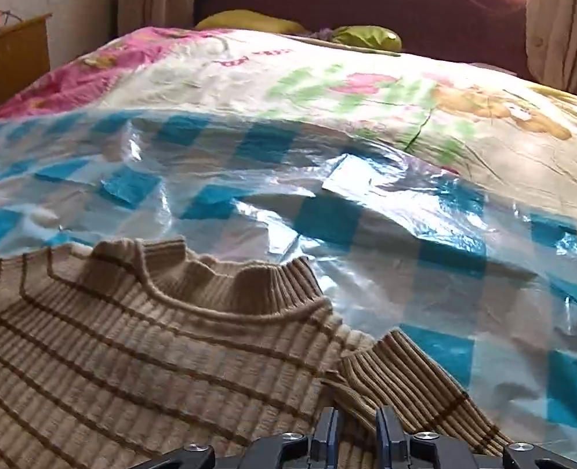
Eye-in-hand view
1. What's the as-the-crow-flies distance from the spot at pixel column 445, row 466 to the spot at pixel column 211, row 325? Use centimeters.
It comes to 21.7 cm.
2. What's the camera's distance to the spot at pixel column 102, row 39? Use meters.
Depth: 2.144 m.
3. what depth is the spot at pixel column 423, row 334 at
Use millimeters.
The camera is 284 mm from the spot at pixel column 423, row 334.
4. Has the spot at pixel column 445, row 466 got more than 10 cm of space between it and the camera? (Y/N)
N
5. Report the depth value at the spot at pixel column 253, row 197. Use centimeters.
Approximately 40.7 cm.
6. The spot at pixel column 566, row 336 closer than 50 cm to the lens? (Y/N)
Y
